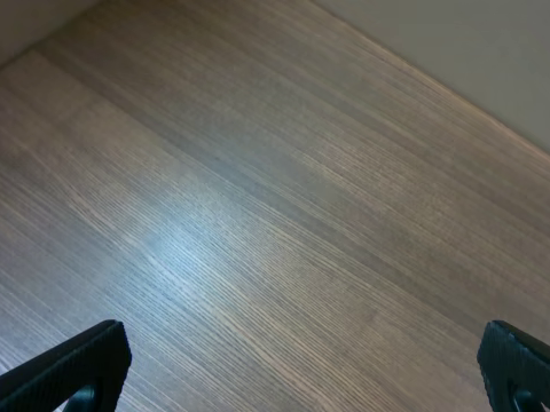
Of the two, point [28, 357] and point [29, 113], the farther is point [29, 113].
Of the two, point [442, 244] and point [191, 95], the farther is point [191, 95].
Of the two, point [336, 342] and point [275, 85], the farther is point [275, 85].
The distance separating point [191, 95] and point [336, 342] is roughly 302 millimetres.
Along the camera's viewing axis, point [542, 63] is 350 millimetres out.
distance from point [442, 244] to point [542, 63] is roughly 209 millimetres
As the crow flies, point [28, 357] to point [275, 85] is 352 millimetres.
